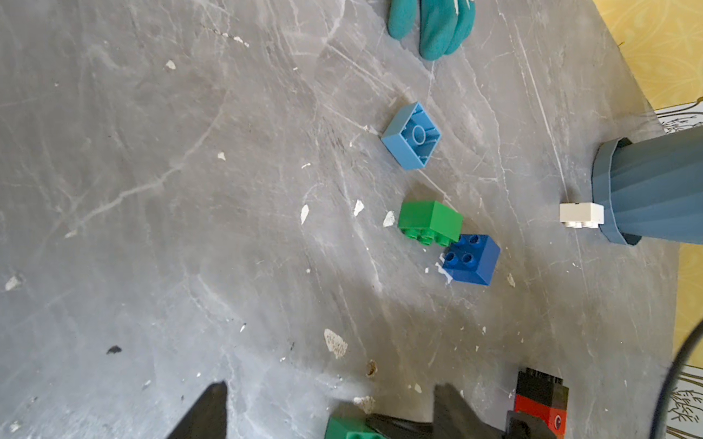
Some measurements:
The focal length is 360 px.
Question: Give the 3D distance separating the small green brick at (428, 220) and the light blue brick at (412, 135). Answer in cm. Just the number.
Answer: 5.7

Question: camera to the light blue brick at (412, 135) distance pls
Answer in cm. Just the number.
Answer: 25.6

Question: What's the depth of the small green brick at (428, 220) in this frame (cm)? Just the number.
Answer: 25.4

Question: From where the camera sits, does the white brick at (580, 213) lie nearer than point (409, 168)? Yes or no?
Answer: No.

